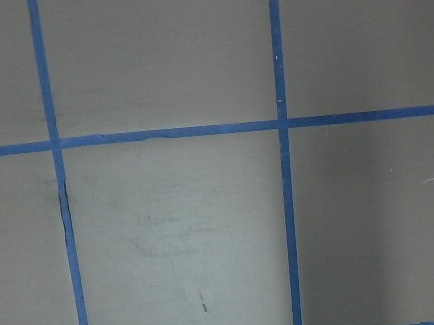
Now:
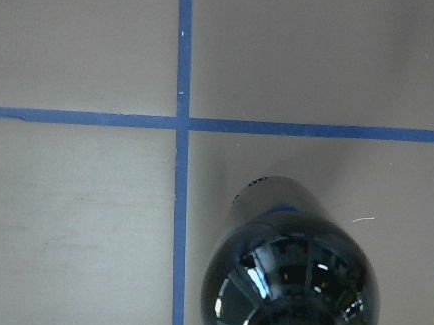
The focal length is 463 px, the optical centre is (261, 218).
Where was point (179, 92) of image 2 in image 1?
[278, 100]
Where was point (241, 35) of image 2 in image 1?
[320, 52]
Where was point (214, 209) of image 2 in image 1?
[313, 186]
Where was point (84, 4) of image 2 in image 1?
[205, 48]
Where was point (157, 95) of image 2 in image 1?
[263, 106]
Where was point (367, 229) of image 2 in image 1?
out of view
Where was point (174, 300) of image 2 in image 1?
[289, 263]
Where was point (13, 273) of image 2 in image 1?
[166, 256]
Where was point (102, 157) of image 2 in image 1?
[226, 158]
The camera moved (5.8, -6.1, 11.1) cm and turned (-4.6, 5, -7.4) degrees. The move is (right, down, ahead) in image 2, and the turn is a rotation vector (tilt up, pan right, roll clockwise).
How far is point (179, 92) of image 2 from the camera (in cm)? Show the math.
Same point in image 1: (278, 100)
Lens distortion: small
Corrected for the turn = (278, 100) rotated by (4.6, -5, 7.4) degrees = (255, 60)
Shift in x = 255 - 179 = 76 px
Pixels from centre = 255 - 261 = -6 px
Depth = (focal length × move right - pixels from centre × move ahead) / shift = (463 × 5.8 - (-6) × 11.1) / 76 = (2685.4 - (-66.6)) / 76 = 2752 / 76 = 36.2 cm
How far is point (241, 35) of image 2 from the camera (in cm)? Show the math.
Same point in image 1: (320, 52)
Lens distortion: small
Corrected for the turn = (320, 52) rotated by (4.6, -5, 7.4) degrees = (304, 17)
Shift in x = 304 - 241 = 63 px
Pixels from centre = 304 - 261 = 43 px
Depth = (focal length × move right - pixels from centre × move ahead) / shift = (463 × 5.8 - 43 × 11.1) / 63 = (2685.4 - 477.3) / 63 = 2208.1 / 63 = 35.0 cm
